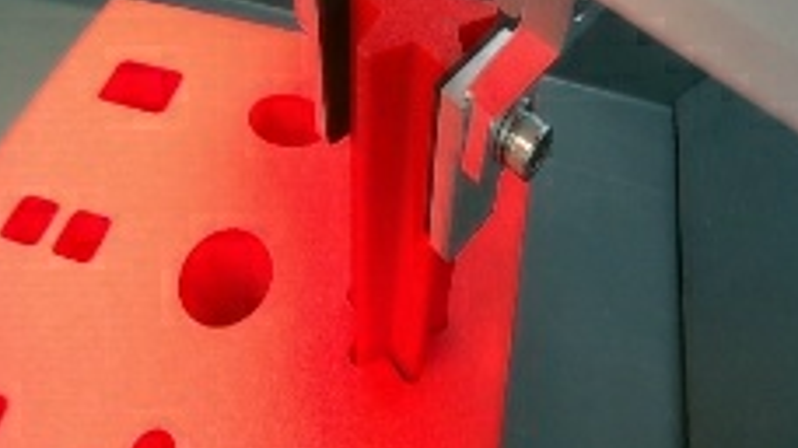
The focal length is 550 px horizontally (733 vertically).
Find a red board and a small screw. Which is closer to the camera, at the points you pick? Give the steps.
Red board: pixel (155, 425), depth ≈ 18.2 cm
Small screw: pixel (519, 141), depth ≈ 10.9 cm
Compare the depths: 10.9 < 18.2
Closer: small screw
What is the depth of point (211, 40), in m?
0.277
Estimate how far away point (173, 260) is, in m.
0.213
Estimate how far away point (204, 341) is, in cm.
19.7
